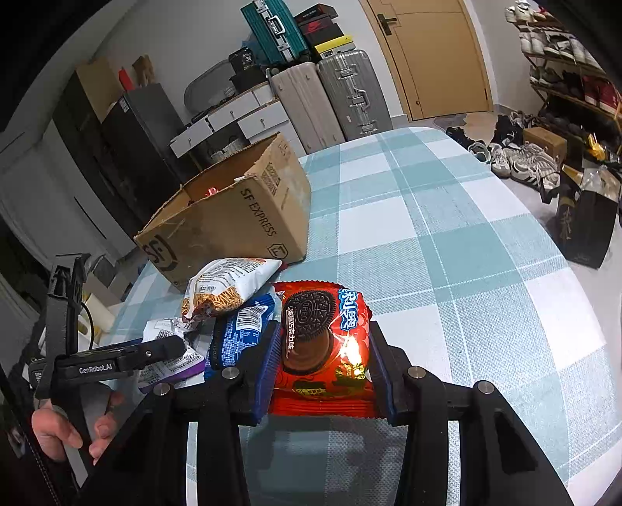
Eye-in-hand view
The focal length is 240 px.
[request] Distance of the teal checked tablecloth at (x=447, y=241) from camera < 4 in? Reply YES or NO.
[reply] NO
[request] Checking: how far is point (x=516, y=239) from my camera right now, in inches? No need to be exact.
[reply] 6
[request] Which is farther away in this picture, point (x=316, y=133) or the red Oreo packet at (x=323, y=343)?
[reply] point (x=316, y=133)
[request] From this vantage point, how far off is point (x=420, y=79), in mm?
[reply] 1419
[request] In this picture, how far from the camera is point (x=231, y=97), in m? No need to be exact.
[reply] 1.33
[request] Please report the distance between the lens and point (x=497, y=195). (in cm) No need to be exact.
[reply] 19
